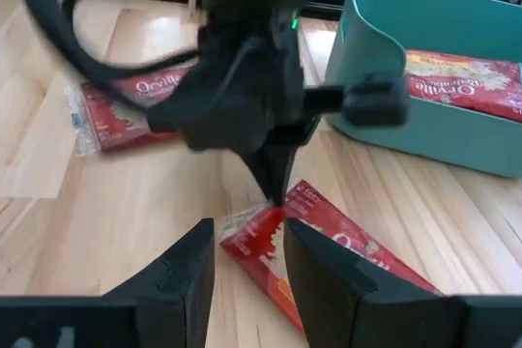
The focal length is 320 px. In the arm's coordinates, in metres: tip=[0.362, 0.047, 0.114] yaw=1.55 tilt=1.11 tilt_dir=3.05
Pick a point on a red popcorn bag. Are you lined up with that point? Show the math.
Red popcorn bag: at (251, 238)
Spot straight below the gripper: (214, 335)
Offset right in the picture ≈ 0.027 m
Offset up in the picture ≈ 0.069 m
Picture right, in the arm's axes = (cos(yaw), sin(yaw)) = (cos(1.55), sin(1.55)) = (0.021, 1.000)
Picture up, in the arm's axes = (-sin(yaw), cos(yaw)) = (-1.000, 0.021)
Move = offset right × picture right + offset up × picture up = 0.027 × (0.021, 1.000) + 0.069 × (-1.000, 0.021) = (-0.068, 0.028) m
Target = tip + move = (0.362, 0.047) + (-0.068, 0.028) = (0.294, 0.075) m
Length of the move = √((-0.068)² + 0.028²) = 0.074 m
Lined up (within 0.02 m)? 0.074 ≥ 0.02, so no
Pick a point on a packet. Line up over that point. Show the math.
Packet: at (110, 130)
Spot straight below the gripper: (214, 335)
Offset right in the picture ≈ -0.104 m
Offset up in the picture ≈ 0.170 m
Picture right, in the arm's axes = (cos(yaw), sin(yaw)) = (cos(1.55), sin(1.55)) = (0.021, 1.000)
Picture up, in the arm's axes = (-sin(yaw), cos(yaw)) = (-1.000, 0.021)
Move = offset right × picture right + offset up × picture up = -0.104 × (0.021, 1.000) + 0.170 × (-1.000, 0.021) = (-0.172, -0.100) m
Target = tip + move = (0.362, 0.047) + (-0.172, -0.100) = (0.190, -0.053) m
Length of the move = √((-0.172)² + (-0.100)²) = 0.199 m
Lined up before moving (within 0.02 m)? 0.199 ≥ 0.02, so no
